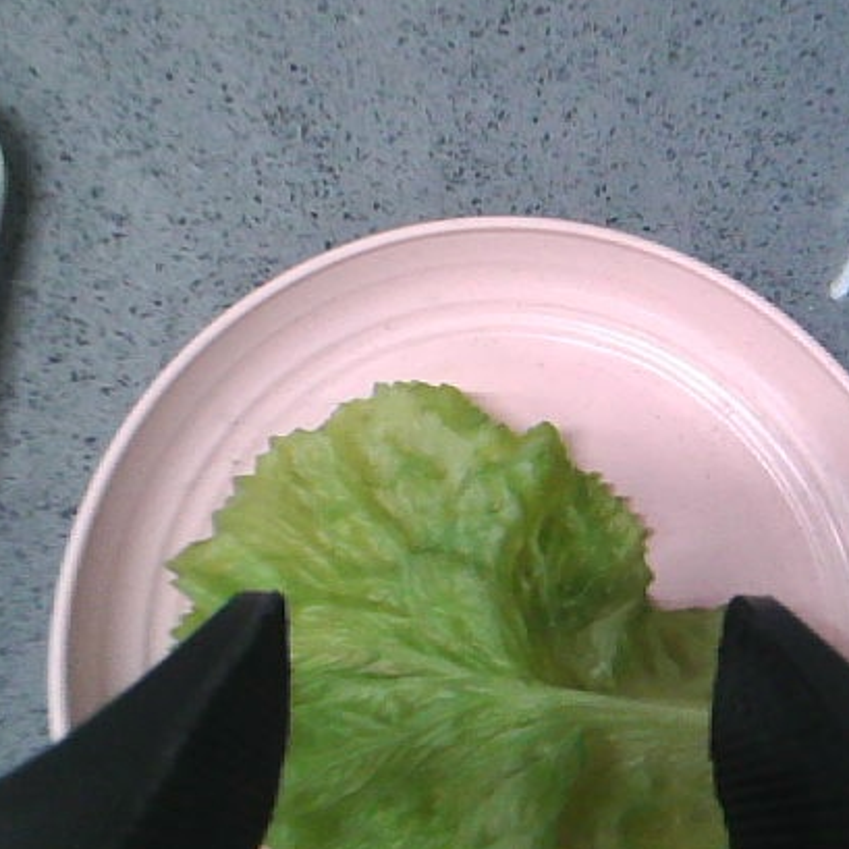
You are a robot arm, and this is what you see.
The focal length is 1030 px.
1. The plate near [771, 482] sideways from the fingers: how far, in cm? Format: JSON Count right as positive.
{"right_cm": 6.6}
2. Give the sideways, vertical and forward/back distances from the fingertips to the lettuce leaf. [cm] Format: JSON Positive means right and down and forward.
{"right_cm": 0.0, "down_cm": 6.9, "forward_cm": 8.7}
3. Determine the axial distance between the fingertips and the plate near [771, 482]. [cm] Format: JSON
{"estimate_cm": 13.1}
